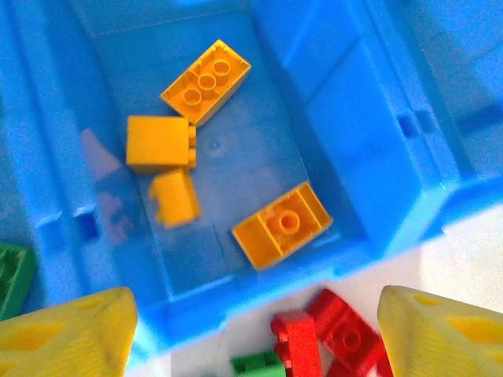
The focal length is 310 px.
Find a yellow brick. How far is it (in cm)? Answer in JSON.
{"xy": [161, 141], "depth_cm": 19.9}
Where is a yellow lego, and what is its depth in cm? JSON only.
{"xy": [203, 88], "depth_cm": 21.9}
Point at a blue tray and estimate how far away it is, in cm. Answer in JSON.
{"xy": [369, 100], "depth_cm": 15.5}
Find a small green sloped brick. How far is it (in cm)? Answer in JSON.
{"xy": [264, 364], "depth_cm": 19.7}
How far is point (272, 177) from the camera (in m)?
0.239
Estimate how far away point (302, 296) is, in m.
0.232
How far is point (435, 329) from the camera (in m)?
0.066
